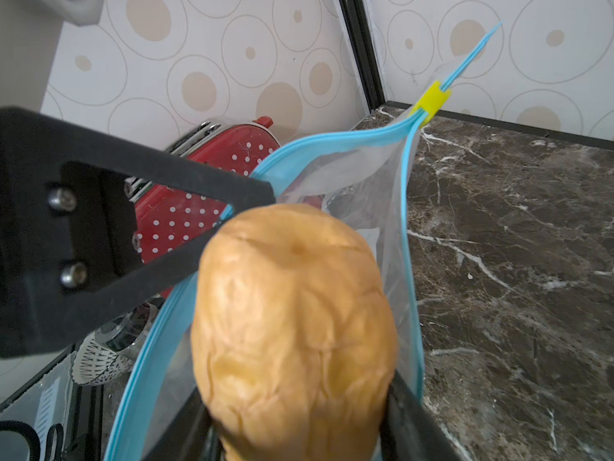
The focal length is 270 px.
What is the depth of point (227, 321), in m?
0.06
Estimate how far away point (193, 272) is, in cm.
9.6
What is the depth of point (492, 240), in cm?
31.1
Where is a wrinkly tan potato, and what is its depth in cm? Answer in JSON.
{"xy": [291, 321], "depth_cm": 6.1}
